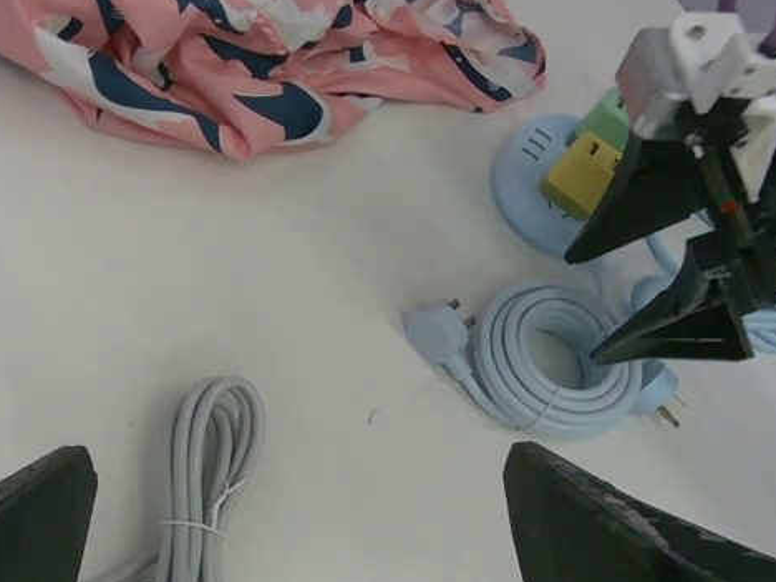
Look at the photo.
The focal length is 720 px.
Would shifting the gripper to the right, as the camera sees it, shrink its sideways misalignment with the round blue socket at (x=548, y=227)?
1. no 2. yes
2
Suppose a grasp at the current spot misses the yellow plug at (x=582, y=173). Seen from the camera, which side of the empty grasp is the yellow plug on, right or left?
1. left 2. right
2
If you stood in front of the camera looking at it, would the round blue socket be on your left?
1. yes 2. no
1
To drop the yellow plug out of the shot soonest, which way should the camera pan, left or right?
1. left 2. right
1
